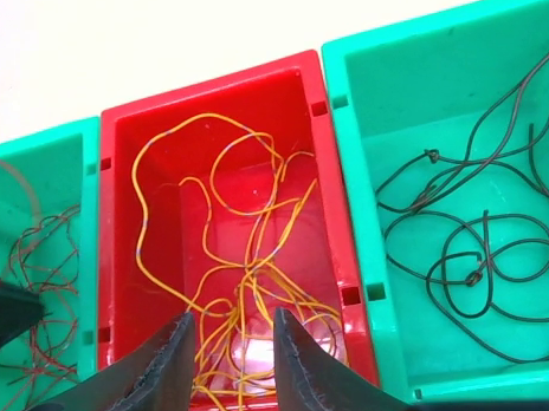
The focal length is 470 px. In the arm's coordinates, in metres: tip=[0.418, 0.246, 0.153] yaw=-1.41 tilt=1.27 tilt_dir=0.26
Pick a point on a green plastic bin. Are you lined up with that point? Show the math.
Green plastic bin: pixel (414, 82)
Where the gripper would land if lowered vertically: (309, 373)
Offset right in the picture ≈ 0.072 m
Offset up in the picture ≈ 0.132 m
Picture right, in the arm's axes = (cos(yaw), sin(yaw)) = (cos(-1.41), sin(-1.41)) = (0.160, -0.987)
Picture up, in the arm's axes = (-sin(yaw), cos(yaw)) = (0.987, 0.160)
Move = offset right · picture right + offset up · picture up = 0.072 · (0.160, -0.987) + 0.132 · (0.987, 0.160) = (0.142, -0.050) m
Target = tip + move = (0.418, 0.246) + (0.142, -0.050) = (0.560, 0.196) m
Distance to move = √(0.142² + (-0.050)²) = 0.151 m
Lined up (within 0.02 m)? 0.151 ≥ 0.02, so no
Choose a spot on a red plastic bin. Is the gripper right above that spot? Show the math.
Red plastic bin: pixel (277, 98)
Where the gripper would land if lowered vertically: (309, 373)
Offset right in the picture ≈ 0.005 m (measured in the arm's xy plane; from this camera angle, the point appears left of the landing spot)
Offset up in the picture ≈ 0.127 m
Picture right, in the arm's axes = (cos(yaw), sin(yaw)) = (cos(-1.41), sin(-1.41)) = (0.160, -0.987)
Picture up, in the arm's axes = (-sin(yaw), cos(yaw)) = (0.987, 0.160)
Move = offset right · picture right + offset up · picture up = 0.005 · (0.160, -0.987) + 0.127 · (0.987, 0.160) = (0.126, 0.015) m
Target = tip + move = (0.418, 0.246) + (0.126, 0.015) = (0.544, 0.261) m
Distance to move = √(0.126² + 0.015²) = 0.127 m
Lined up (within 0.02 m)? 0.127 ≥ 0.02, so no
